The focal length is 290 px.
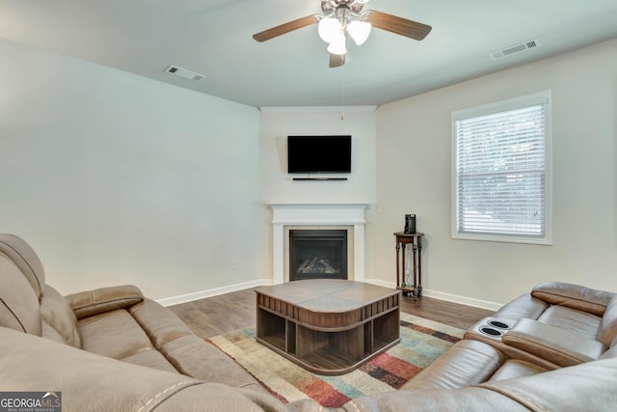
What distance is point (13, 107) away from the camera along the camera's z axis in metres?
2.69

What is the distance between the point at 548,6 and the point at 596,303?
2227 millimetres

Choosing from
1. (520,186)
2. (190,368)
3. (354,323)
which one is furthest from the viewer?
(520,186)

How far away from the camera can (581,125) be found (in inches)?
113

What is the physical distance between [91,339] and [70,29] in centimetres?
255

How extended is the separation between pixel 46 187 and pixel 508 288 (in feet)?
16.5

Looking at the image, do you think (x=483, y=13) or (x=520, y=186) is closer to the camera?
(x=483, y=13)

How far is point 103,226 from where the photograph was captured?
10.5 feet

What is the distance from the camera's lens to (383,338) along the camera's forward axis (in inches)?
102

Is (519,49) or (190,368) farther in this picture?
(519,49)

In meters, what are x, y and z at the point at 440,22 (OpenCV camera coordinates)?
(1.10, -1.54, 2.44)

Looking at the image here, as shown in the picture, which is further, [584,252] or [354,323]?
[584,252]

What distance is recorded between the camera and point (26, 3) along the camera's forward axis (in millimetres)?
2166

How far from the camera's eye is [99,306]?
2.03 m

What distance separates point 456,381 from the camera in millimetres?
1200

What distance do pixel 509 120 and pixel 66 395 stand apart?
4.13 m

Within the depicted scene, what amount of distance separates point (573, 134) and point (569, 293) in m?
1.74

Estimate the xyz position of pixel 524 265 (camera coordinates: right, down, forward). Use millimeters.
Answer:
(2403, 664, 3221)

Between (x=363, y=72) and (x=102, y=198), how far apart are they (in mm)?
3250

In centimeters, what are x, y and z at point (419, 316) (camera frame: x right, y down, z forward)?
(123, 122, 319)

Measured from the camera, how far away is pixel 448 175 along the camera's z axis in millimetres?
3805

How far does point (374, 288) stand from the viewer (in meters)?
2.62

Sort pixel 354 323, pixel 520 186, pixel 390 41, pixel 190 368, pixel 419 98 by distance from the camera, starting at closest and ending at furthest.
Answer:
pixel 190 368, pixel 354 323, pixel 390 41, pixel 520 186, pixel 419 98
